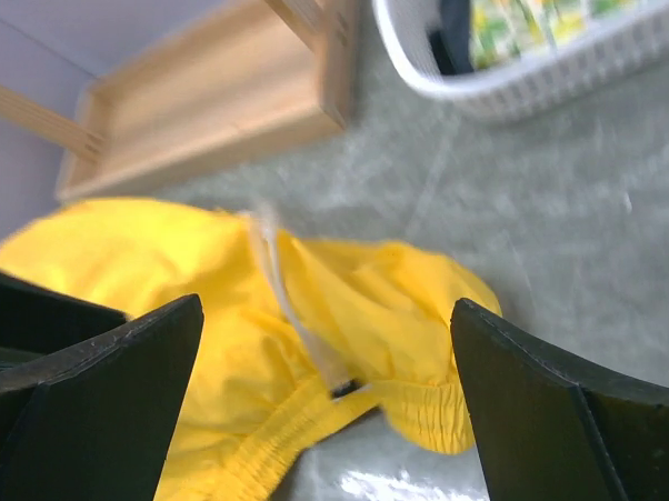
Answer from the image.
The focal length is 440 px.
| estimated 3D distance, the spot at (51,318) to the spot at (66,401) | 19 centimeters |
| distance camera to the spot at (66,401) | 8 centimeters |
| the spot at (391,86) depth | 46 centimeters |
| the spot at (113,461) depth | 9 centimeters |
